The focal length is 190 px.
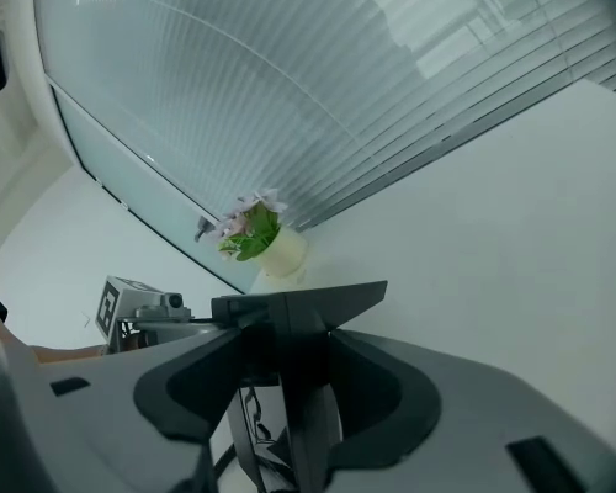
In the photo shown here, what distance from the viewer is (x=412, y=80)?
0.194m

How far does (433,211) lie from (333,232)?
0.194 meters

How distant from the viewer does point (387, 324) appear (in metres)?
0.193

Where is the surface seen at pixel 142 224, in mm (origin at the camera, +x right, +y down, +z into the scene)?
(-1241, -150, 1079)

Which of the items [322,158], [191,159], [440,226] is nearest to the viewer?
[440,226]

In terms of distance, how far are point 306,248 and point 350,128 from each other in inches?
9.81

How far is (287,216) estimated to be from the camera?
0.515 m

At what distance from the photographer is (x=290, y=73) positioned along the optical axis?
0.231 metres

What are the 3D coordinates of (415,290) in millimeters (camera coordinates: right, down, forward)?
(119, 48, 193)

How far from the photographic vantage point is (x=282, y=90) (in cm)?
25.7

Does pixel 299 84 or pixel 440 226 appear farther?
pixel 299 84

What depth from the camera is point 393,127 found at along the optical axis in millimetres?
260

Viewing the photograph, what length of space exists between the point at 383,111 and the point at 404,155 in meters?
0.085

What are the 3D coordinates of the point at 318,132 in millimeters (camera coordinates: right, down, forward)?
(23, -207, 307)

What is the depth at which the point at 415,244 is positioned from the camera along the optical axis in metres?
0.224

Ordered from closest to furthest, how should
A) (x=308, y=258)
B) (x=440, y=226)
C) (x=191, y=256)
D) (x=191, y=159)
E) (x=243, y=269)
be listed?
(x=440, y=226) < (x=308, y=258) < (x=191, y=159) < (x=243, y=269) < (x=191, y=256)

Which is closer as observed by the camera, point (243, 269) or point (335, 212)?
point (335, 212)

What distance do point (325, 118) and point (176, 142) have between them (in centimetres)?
42.1

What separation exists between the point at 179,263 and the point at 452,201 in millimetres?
1522

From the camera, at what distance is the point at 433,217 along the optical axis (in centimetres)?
22.0

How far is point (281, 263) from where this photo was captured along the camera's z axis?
38.2cm

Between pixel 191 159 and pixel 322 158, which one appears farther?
pixel 191 159

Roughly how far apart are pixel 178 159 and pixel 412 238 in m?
0.626
